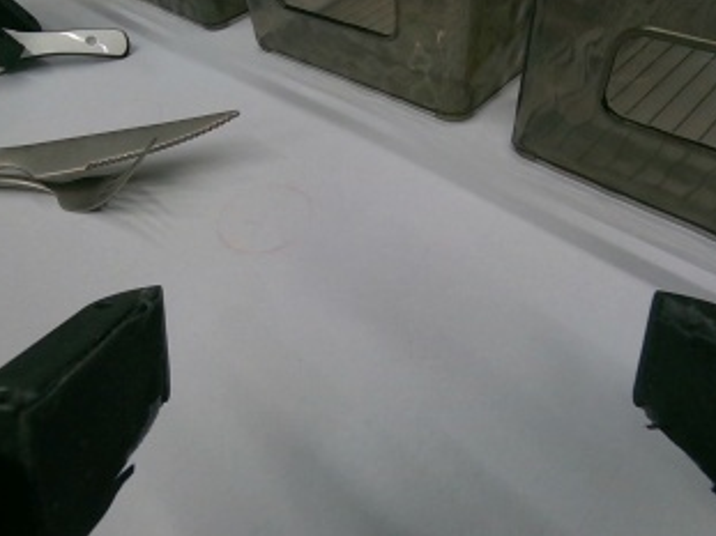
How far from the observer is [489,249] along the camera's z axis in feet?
0.59

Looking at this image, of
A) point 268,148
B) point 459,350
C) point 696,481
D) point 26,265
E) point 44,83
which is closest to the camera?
point 696,481

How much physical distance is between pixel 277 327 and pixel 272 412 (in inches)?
1.20

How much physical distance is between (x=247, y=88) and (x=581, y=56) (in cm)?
17.3

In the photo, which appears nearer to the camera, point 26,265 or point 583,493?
point 583,493

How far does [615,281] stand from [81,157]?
0.720 feet

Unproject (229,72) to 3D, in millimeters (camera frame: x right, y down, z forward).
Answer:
(-74, -113, 285)

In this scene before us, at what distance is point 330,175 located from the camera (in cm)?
21.6

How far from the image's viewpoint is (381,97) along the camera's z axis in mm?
250

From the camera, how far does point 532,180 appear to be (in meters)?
0.20

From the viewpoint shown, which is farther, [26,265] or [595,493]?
[26,265]

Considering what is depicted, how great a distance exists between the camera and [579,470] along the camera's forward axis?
0.426ft

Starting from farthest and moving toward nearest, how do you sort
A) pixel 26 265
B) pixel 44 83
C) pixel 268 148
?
pixel 44 83
pixel 268 148
pixel 26 265

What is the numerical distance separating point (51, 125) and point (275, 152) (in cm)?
13.8

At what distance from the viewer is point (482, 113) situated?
0.23 meters

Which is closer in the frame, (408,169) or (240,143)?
(408,169)

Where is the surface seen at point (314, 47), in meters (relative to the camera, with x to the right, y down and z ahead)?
(-0.023, -0.117, 0.264)

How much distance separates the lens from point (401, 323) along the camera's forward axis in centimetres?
16.5

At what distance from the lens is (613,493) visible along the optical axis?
12.6 centimetres

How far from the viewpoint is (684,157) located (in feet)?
0.54

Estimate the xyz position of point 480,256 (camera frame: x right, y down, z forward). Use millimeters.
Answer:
(43, -4, 179)

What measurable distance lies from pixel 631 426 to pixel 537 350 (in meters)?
0.03

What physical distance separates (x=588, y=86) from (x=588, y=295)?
72 mm
